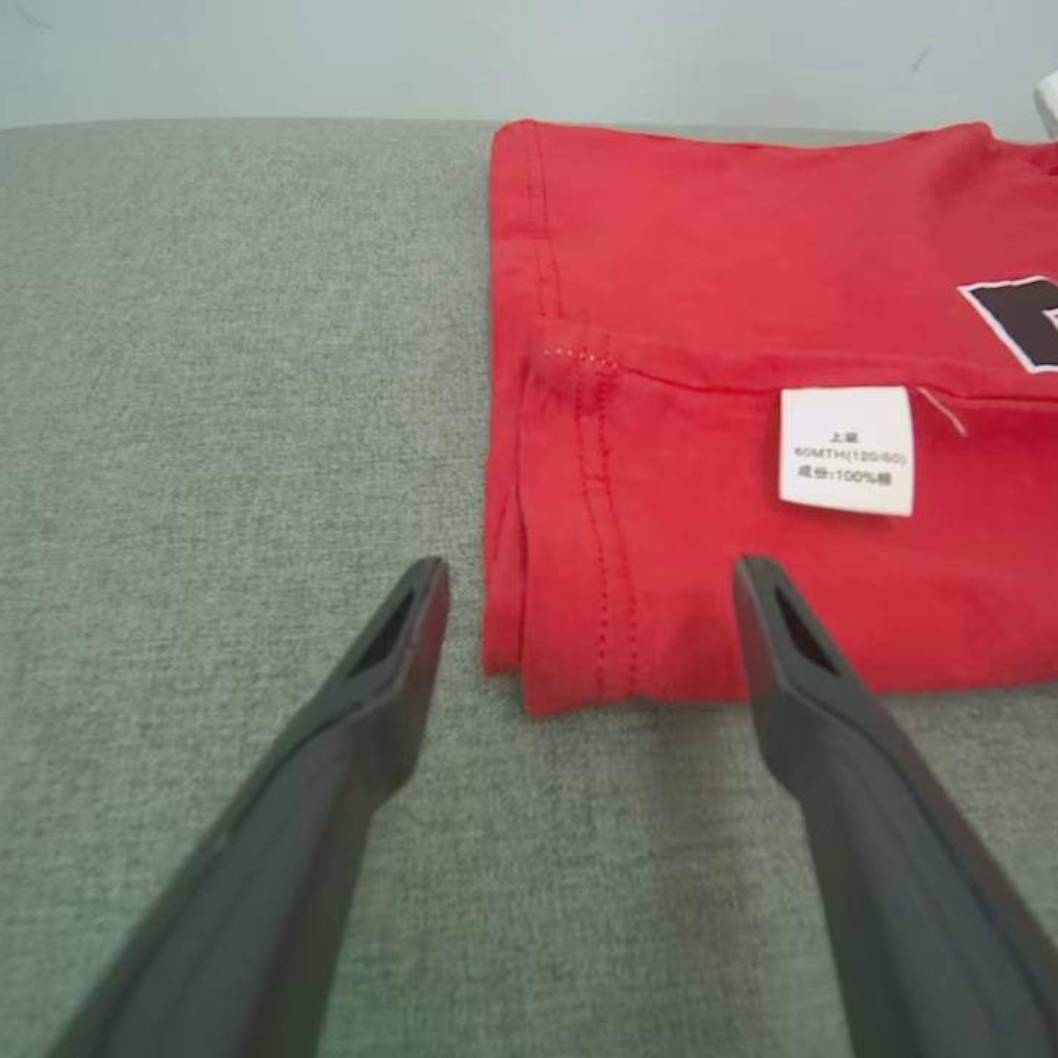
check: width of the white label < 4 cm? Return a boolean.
True
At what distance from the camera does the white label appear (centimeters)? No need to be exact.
14 cm.
